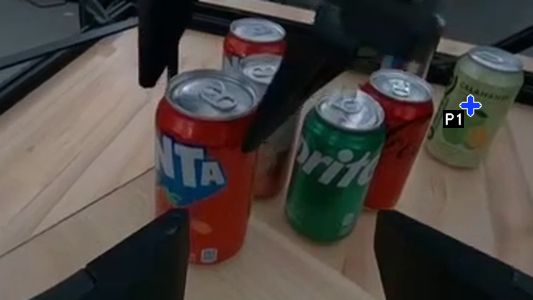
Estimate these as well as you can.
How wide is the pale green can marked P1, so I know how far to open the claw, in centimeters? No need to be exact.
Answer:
7 cm
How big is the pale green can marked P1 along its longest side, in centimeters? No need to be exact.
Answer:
13 cm
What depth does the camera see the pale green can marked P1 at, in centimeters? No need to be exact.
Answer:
48 cm
